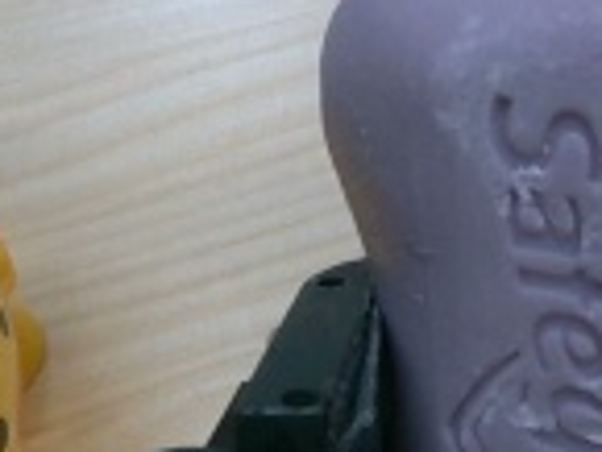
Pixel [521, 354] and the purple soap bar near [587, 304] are 0.3 inches apart.
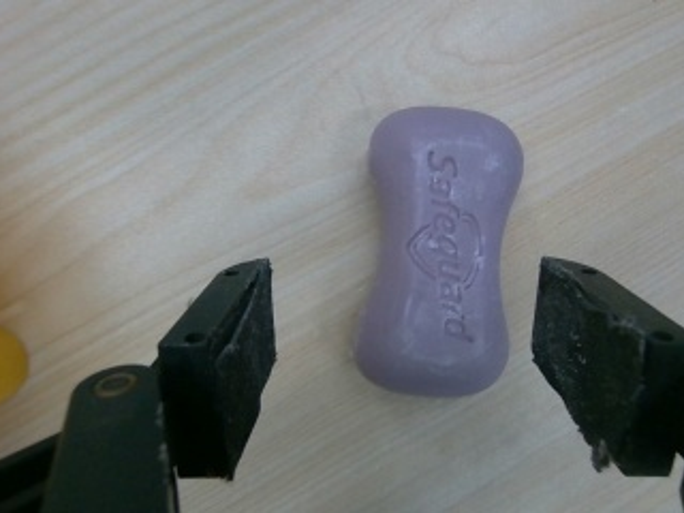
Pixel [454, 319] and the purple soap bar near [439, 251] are 0.9 inches apart.
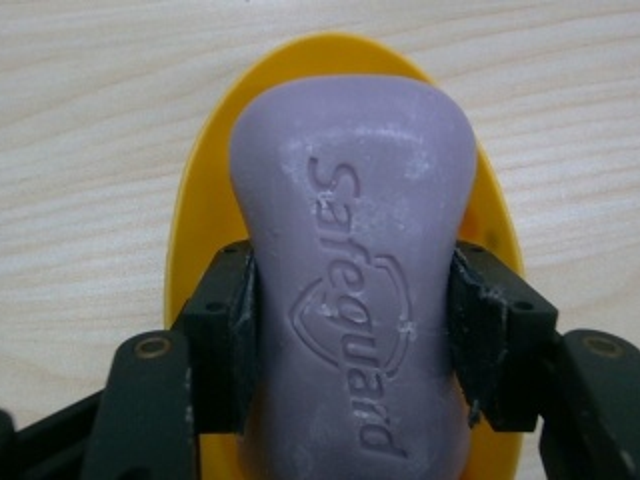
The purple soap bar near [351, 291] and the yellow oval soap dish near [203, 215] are 1.3 inches apart.
